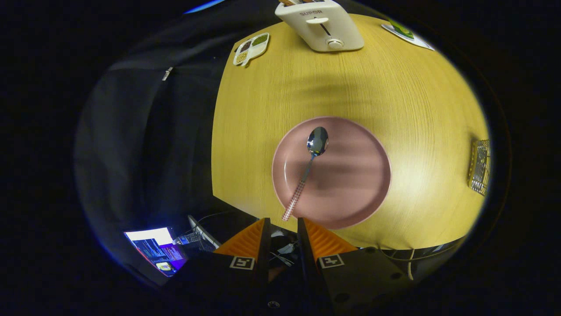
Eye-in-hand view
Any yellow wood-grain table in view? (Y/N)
Y

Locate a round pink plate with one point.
(350, 184)

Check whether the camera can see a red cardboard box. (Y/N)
N

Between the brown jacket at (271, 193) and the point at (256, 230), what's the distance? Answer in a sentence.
I don't see a brown jacket.

